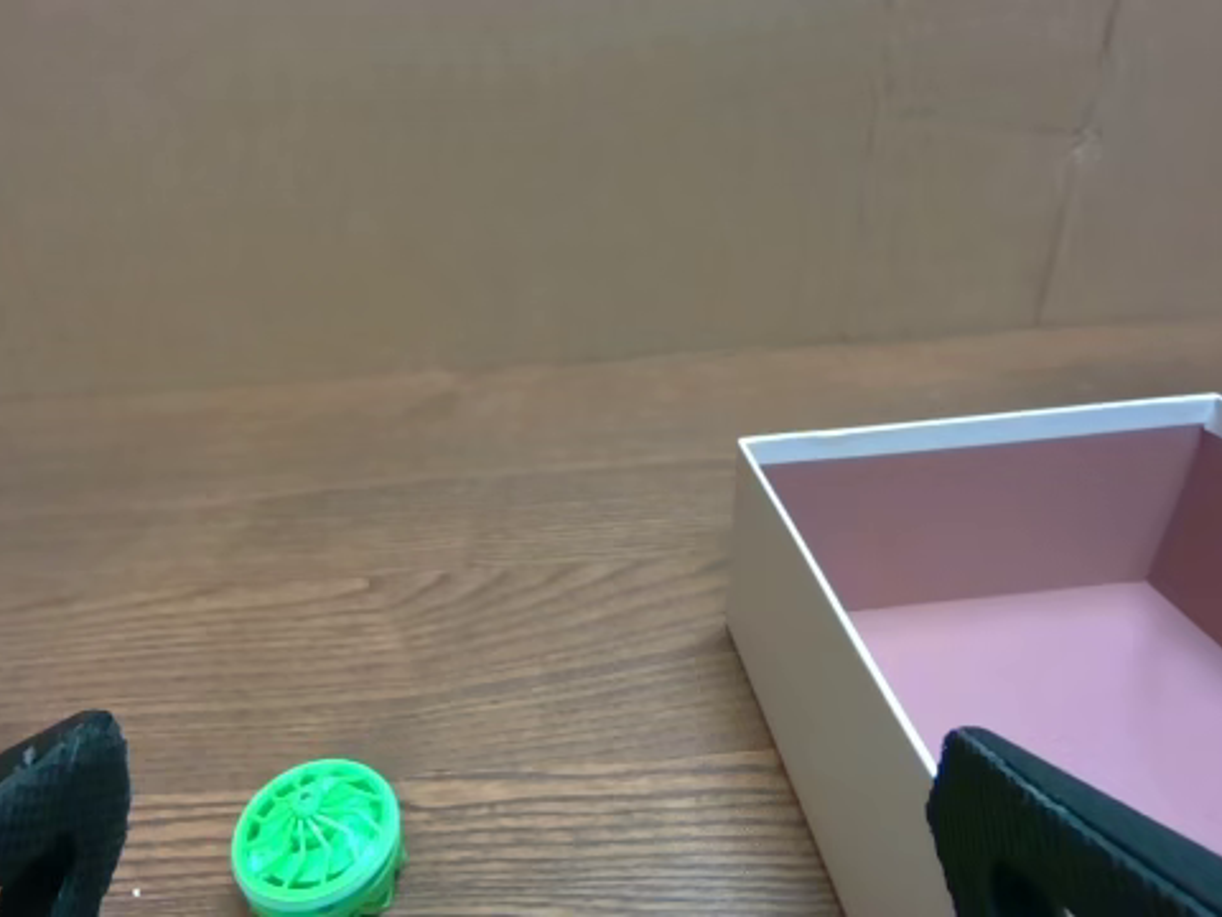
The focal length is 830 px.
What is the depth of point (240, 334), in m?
0.585
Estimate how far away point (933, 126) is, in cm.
53.3
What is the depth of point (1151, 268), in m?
0.588
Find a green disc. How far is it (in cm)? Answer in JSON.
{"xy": [319, 824], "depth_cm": 25.1}
